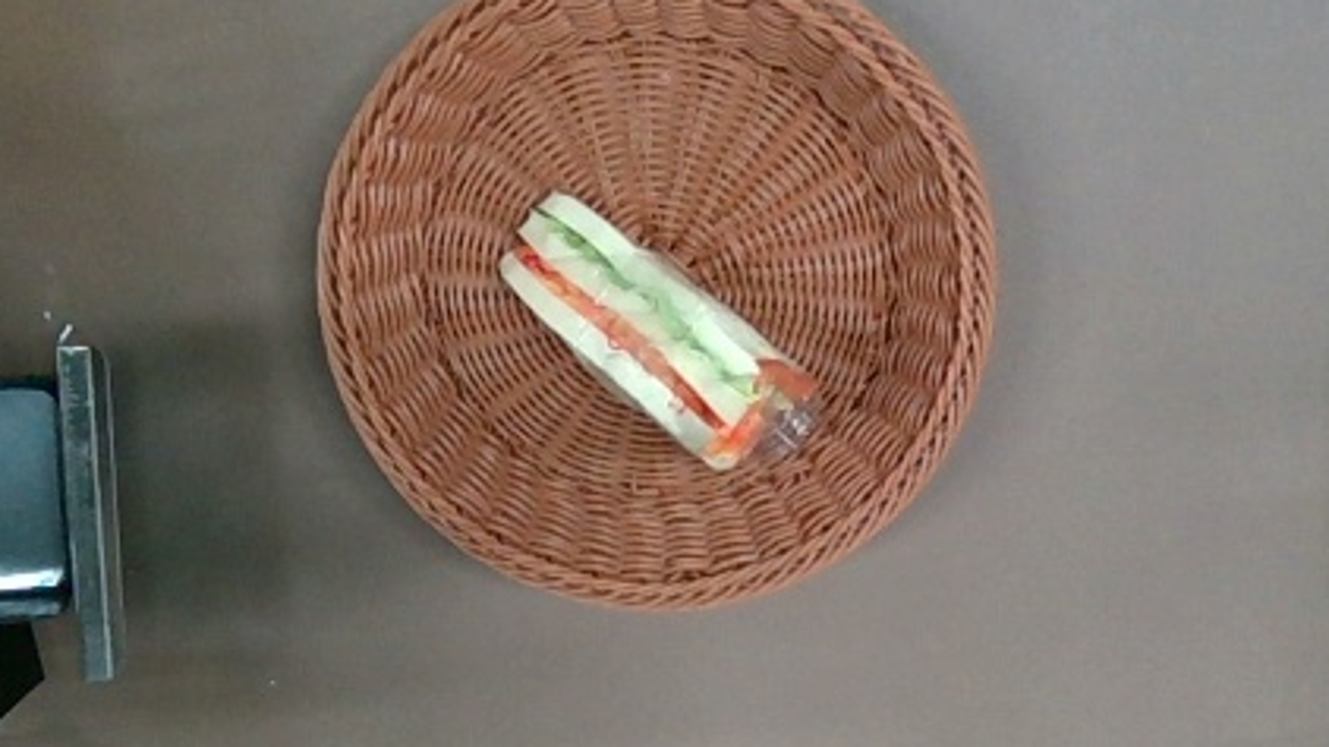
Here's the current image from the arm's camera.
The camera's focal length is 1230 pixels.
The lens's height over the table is 58 cm.
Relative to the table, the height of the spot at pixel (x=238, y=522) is 0 cm.
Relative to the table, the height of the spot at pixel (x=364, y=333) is 5 cm.
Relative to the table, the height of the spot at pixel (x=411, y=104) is 5 cm.
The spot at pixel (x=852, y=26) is 5 cm above the table.
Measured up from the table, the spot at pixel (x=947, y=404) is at 6 cm.
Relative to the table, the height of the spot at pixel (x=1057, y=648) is 0 cm.
